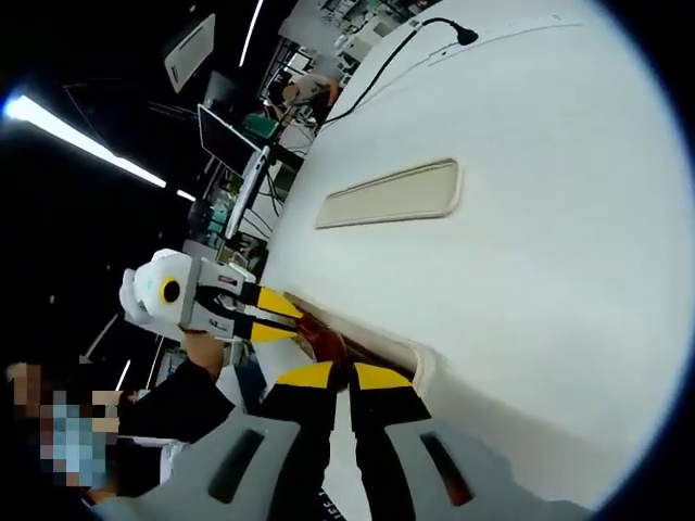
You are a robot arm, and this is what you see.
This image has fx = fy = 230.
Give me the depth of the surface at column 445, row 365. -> approx. 116 millimeters
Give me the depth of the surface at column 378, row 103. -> approx. 337 millimeters
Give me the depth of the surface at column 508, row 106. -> approx. 120 millimeters
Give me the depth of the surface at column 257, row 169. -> approx. 521 millimeters
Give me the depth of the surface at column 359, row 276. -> approx. 216 millimeters
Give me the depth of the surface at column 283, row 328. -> approx. 208 millimeters
